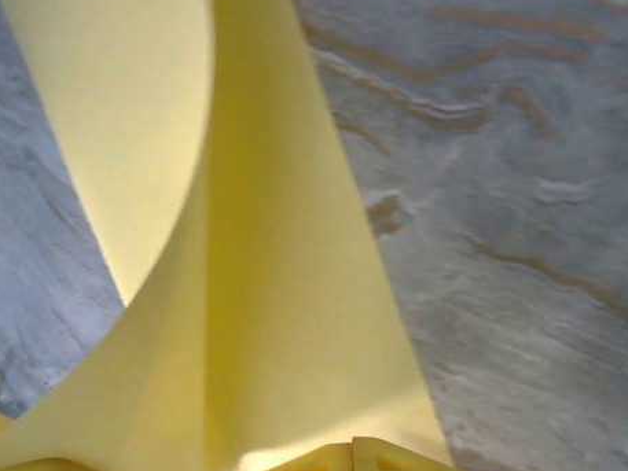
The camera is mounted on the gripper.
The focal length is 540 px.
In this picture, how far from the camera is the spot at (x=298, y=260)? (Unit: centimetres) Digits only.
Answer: 10.3
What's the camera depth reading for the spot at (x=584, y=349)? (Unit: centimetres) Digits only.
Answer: 6.9
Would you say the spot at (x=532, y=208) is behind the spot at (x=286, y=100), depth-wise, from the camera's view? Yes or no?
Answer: No.
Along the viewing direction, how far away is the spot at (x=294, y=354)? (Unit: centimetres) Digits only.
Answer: 11.1
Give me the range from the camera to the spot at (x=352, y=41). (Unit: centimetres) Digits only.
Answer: 8.2
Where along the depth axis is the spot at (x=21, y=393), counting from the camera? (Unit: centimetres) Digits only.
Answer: 32.7
